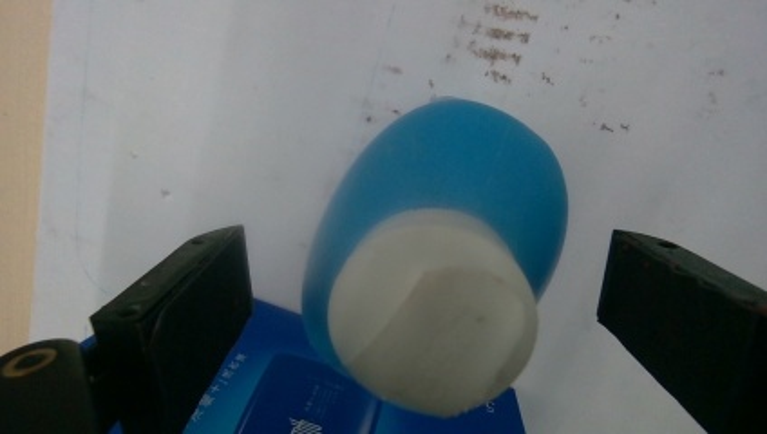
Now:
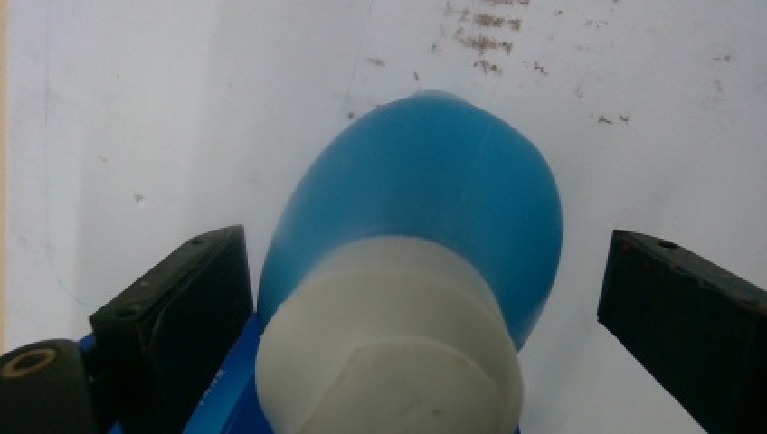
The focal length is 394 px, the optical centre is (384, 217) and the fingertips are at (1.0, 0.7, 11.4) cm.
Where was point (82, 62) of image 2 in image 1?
[118, 64]
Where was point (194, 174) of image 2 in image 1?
[218, 172]
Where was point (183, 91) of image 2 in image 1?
[211, 93]
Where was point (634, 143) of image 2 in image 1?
[634, 150]
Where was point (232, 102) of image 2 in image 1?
[256, 104]
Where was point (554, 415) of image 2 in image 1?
[554, 409]
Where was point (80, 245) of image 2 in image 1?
[107, 236]
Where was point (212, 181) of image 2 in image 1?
[235, 179]
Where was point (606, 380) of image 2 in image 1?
[605, 376]
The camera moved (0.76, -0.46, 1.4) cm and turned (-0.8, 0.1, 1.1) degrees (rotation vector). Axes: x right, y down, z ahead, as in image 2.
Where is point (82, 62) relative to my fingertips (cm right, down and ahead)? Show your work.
Match in image 1: (118, 64)
Lens distortion: small
Without the rotation = (118, 64) rotated by (0.8, -0.1, -1.1) degrees = (113, 63)
Shift in x = 113 - 82 = 31 px
Pixels from centre = 113 - 384 = -271 px
Depth = (focal length * move right - pixels from centre * move ahead) / shift = (394 * 0.76 - (-271) * 1.4) / 31 = (299.44 - (-379.4)) / 31 = 678.84 / 31 = 21.9 cm
Right of the camera ~ -17.0 cm
Down from the camera ~ -8.8 cm
From the fingertips = (right, down, depth) - fingertips = (-17.0, -8.8, 21.9) - (1.0, 0.7, 11.4) = (-18.0, -9.5, 10.5) cm
If I closed now, would that point be between the fingertips? no
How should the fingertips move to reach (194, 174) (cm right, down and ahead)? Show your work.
Match in image 1: (218, 172)
Lens distortion: small
Without the rotation = (218, 172) rotated by (0.8, -0.1, -1.1) degrees = (216, 170)
Shift in x = 216 - 194 = 22 px
Pixels from centre = 216 - 384 = -168 px
Depth = (focal length * move right - pixels from centre * move ahead) / shift = (394 * 0.76 - (-168) * 1.4) / 22 = (299.44 - (-235.2)) / 22 = 534.64 / 22 = 24.3 cm
Right of the camera = (x - centre x) * depth / focal length = (194 - 384) * 24.3 / 394 = -11.7 cm
Down from the camera = (y - centre y) * depth / focal length = (174 - 217) * 24.3 / 394 = -2.7 cm
From the fingertips = (right, down, depth) - fingertips = (-11.7, -2.7, 24.3) - (1.0, 0.7, 11.4) = (-12.7, -3.4, 12.9) cm
If I closed now, would that point be between the fingertips? no
